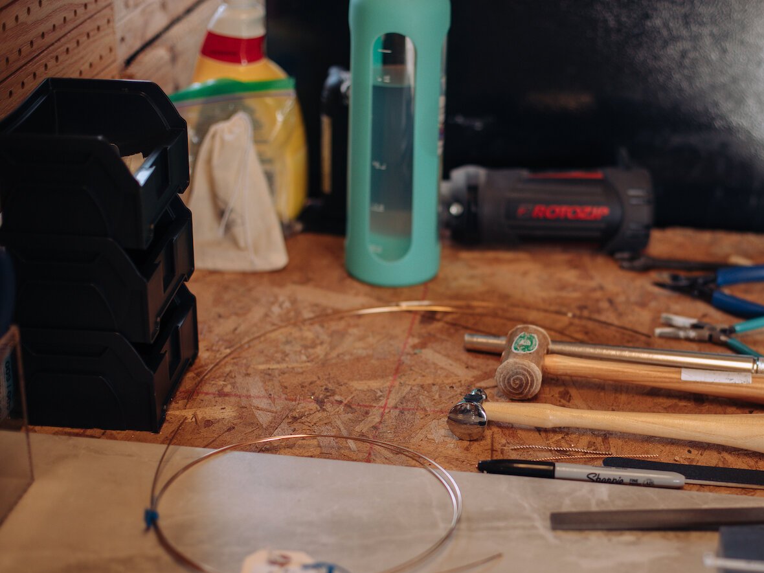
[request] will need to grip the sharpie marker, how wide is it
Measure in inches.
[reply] 0.4 in.
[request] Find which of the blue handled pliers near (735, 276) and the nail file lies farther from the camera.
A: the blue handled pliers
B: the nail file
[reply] A: the blue handled pliers
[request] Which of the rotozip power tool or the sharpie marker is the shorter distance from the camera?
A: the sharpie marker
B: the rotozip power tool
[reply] A: the sharpie marker
